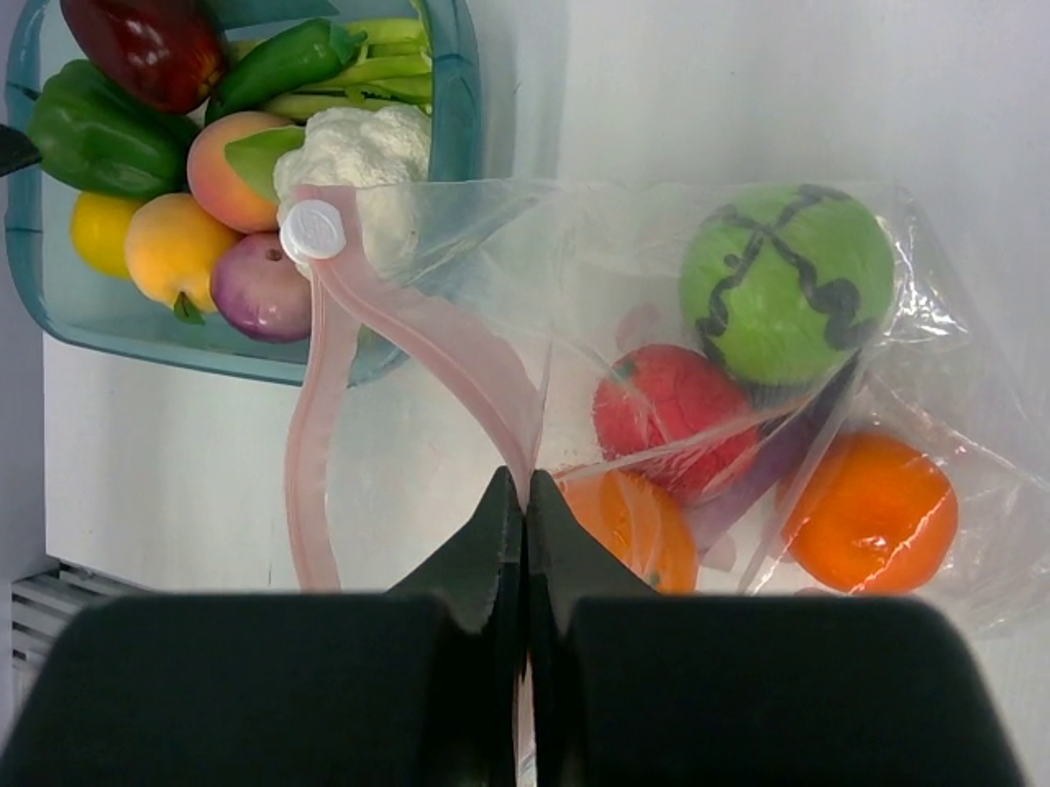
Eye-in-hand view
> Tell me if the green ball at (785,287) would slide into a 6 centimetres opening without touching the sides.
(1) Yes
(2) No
2
